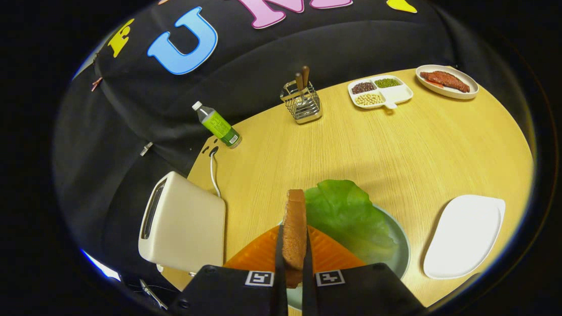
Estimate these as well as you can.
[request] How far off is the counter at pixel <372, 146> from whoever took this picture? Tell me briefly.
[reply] 27.2 cm, roughly.
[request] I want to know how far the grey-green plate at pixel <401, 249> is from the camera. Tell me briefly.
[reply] Somewhere near 12.7 cm.
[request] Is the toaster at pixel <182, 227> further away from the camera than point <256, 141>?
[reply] no
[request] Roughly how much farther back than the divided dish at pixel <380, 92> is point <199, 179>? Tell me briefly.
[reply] Something like 21.9 cm.
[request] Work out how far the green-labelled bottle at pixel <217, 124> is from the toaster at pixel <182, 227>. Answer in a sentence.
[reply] My estimate is 37.7 cm.
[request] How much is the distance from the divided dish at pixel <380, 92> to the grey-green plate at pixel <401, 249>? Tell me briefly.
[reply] Close to 38.0 cm.
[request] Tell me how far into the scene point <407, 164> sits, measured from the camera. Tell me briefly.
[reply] Roughly 20.9 cm from the viewpoint.
